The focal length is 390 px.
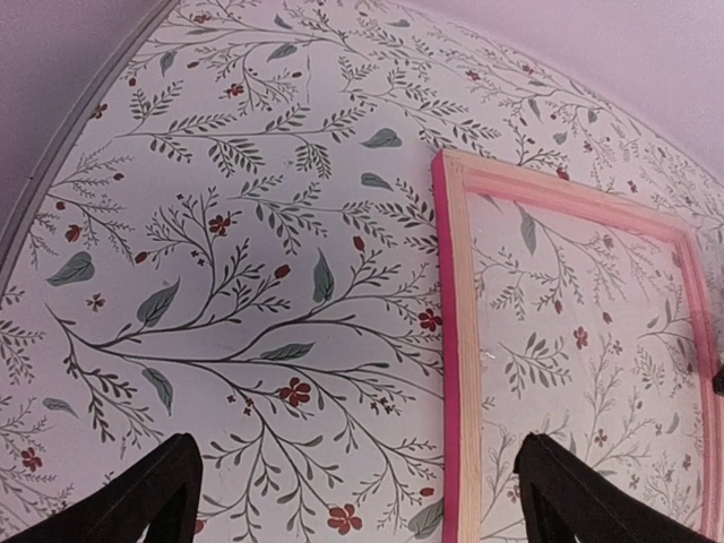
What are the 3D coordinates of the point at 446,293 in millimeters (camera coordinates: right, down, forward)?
(54, 17, 234)

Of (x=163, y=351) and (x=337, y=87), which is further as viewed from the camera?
(x=337, y=87)

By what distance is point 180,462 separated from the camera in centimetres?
8.2

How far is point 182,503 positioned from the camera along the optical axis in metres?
0.08

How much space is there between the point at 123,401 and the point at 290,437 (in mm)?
92

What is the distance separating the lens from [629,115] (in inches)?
15.98

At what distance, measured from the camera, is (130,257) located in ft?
0.65

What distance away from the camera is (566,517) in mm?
66

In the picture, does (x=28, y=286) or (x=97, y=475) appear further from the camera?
(x=28, y=286)

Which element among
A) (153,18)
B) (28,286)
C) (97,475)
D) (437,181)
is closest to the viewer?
(97,475)

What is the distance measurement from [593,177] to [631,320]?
145mm

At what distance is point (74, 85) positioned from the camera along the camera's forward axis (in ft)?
0.84

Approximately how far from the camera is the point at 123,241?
7.91 inches

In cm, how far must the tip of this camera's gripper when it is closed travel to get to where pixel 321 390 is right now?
10.9

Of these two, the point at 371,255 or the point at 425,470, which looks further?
the point at 371,255

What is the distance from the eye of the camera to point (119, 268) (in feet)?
0.64

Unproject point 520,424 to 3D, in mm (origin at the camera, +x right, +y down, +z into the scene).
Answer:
(105, 102, 219)

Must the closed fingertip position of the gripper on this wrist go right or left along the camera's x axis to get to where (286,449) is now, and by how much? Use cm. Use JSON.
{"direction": "left", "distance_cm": 3.8}

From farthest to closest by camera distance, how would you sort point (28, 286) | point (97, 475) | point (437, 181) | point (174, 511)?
point (437, 181), point (28, 286), point (97, 475), point (174, 511)

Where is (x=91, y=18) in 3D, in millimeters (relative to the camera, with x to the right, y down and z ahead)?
(-240, -222, 238)

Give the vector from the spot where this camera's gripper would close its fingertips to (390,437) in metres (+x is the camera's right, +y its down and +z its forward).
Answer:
(0.018, 0.043, 0.106)

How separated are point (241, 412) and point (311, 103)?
216 mm

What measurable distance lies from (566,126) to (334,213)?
10.92 inches

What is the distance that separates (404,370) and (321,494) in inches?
3.32

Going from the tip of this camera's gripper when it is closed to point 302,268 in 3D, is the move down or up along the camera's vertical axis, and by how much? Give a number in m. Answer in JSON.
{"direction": "up", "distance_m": 0.050}

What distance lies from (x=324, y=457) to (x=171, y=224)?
16.0cm

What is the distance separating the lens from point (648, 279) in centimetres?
29.9
